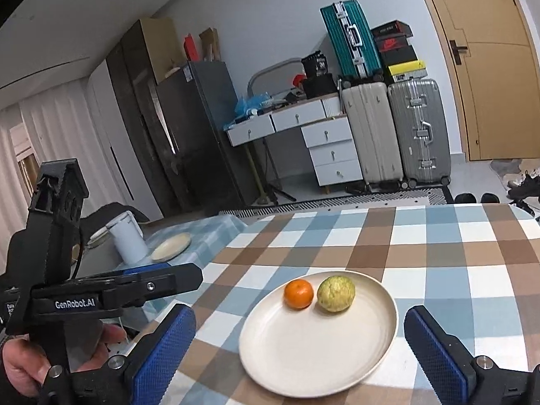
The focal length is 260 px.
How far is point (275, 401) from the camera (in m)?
0.239
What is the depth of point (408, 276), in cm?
34.9
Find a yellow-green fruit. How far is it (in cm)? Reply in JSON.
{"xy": [335, 296], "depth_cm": 30.8}
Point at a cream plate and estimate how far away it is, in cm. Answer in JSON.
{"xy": [176, 244], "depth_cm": 97.6}
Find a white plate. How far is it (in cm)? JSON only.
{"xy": [312, 352], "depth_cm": 28.5}
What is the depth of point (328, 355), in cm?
27.5
